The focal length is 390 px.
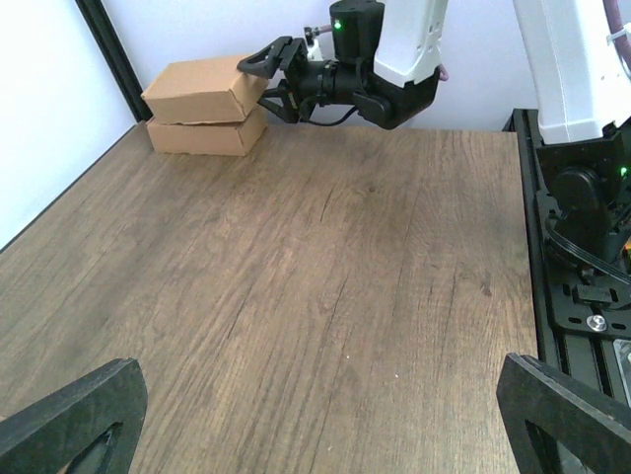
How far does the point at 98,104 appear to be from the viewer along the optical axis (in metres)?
0.734

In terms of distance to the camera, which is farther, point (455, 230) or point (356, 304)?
point (455, 230)

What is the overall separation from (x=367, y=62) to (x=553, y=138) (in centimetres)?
23.6

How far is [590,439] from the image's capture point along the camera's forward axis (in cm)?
6.4

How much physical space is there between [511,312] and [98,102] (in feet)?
2.574

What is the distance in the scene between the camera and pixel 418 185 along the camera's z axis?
0.535 metres

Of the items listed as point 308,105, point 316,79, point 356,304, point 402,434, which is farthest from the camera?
point 308,105

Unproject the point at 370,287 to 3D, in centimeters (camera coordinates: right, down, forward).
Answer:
(5.6, 5.2, 42.8)

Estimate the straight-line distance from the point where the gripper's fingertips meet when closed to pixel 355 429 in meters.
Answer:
0.267

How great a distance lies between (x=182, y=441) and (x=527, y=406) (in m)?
0.338

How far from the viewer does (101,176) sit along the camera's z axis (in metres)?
0.663

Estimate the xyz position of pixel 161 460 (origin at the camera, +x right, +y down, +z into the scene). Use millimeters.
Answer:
(-137, 191, 332)

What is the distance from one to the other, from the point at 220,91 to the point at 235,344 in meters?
0.360

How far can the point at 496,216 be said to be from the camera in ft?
1.561

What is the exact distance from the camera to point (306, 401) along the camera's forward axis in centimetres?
35.1

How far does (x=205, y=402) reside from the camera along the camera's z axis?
0.362 m

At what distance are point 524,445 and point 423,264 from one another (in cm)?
36.4

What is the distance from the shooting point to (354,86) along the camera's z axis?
49.1cm

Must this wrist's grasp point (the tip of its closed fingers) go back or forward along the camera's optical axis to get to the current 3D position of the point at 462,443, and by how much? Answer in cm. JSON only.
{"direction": "forward", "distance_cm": 21.5}

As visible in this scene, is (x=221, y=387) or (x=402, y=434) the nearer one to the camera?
(x=402, y=434)

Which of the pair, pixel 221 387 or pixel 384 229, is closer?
pixel 221 387

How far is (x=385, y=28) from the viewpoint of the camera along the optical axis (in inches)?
16.33

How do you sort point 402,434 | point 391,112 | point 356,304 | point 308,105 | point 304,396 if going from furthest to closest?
point 308,105 → point 391,112 → point 356,304 → point 304,396 → point 402,434

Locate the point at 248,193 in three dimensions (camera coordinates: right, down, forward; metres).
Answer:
(-0.105, -0.070, 0.574)

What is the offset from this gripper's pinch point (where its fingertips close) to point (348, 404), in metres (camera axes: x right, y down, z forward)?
(0.025, 0.111, 0.248)

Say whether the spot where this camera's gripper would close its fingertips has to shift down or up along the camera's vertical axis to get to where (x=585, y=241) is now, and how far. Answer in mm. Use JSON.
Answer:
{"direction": "up", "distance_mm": 34}

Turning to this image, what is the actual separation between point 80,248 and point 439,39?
0.539m
